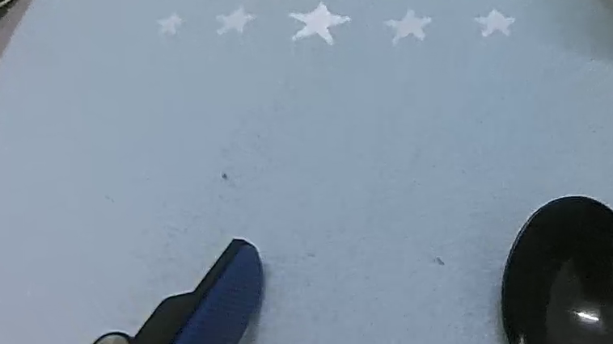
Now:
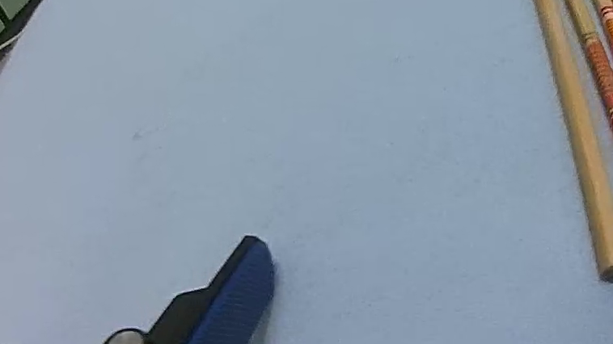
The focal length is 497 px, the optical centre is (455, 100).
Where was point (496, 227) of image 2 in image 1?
out of view
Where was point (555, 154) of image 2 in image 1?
out of view
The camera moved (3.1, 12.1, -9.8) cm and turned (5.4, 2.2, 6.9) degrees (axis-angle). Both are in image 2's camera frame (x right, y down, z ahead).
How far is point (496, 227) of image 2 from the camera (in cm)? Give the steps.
Match in image 1: out of view, so can't triangulate
Depth ≈ 12.3 cm
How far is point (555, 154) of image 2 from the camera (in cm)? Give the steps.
Match in image 1: out of view, so can't triangulate
Depth ≈ 13.6 cm
